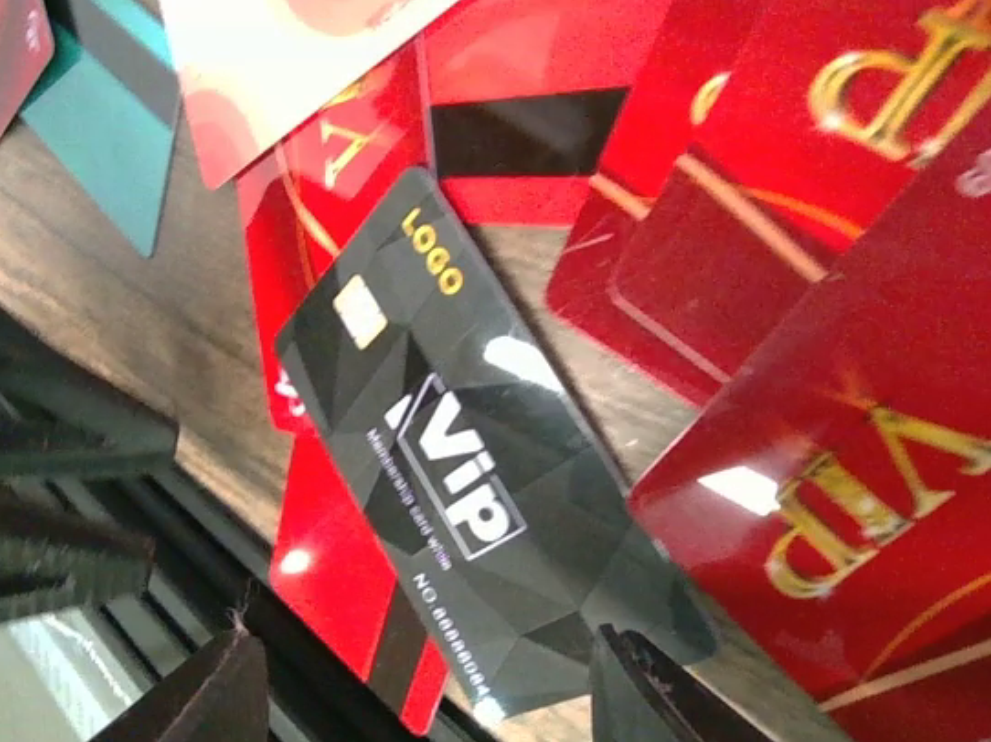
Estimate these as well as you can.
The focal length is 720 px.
(1) Would a person facing the camera need to reach to their left to get the red card located at (x=333, y=572)?
Solution: No
(2) If the image were rotated by four quarter turns, would the red card located at (x=333, y=572) sit on the left or right?
Solution: Left
